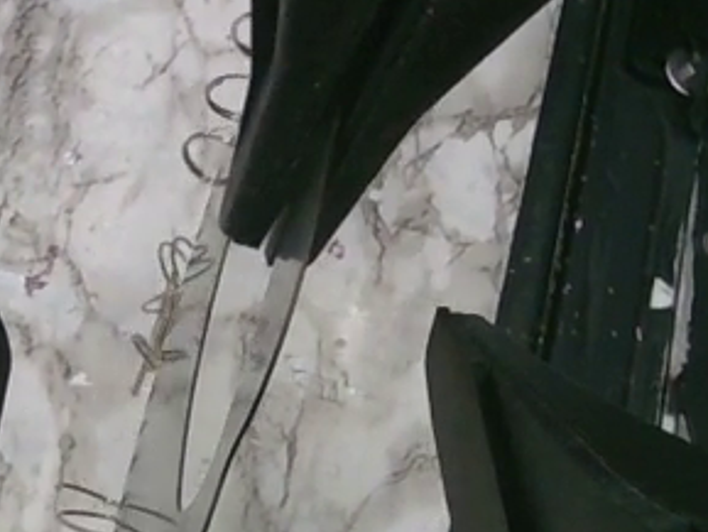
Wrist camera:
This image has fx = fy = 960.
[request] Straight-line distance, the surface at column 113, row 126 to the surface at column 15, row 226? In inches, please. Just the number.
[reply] 2.6
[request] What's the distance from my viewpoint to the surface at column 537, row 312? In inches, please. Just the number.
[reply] 19.2
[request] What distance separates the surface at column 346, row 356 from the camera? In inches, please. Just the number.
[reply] 17.5
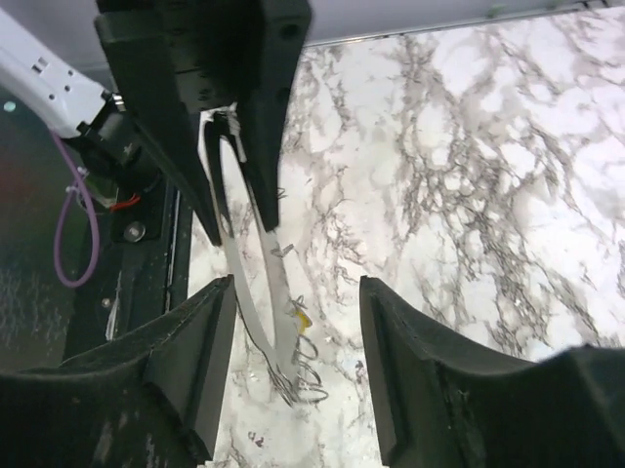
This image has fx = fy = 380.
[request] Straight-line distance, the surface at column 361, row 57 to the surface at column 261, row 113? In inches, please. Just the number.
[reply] 20.4
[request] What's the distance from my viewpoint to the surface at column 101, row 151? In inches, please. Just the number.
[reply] 17.6
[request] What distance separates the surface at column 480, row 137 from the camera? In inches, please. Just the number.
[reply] 21.2
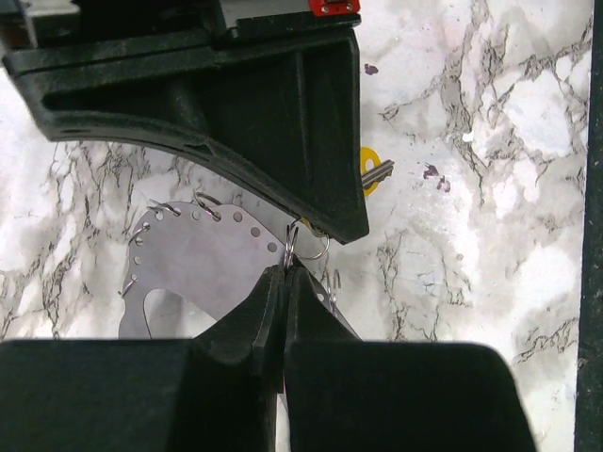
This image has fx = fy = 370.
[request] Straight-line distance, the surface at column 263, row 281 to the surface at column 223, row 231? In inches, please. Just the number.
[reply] 1.9
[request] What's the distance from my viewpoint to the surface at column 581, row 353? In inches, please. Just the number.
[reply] 8.1
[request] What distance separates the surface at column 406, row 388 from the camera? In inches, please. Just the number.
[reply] 1.2
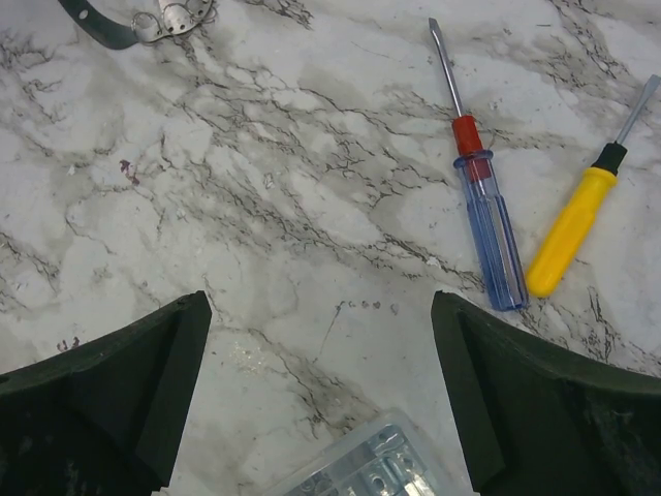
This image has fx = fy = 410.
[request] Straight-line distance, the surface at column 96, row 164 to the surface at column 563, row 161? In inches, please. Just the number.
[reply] 13.0
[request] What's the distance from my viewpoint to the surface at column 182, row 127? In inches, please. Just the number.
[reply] 11.8
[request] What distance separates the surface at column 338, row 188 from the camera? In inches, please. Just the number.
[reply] 10.7
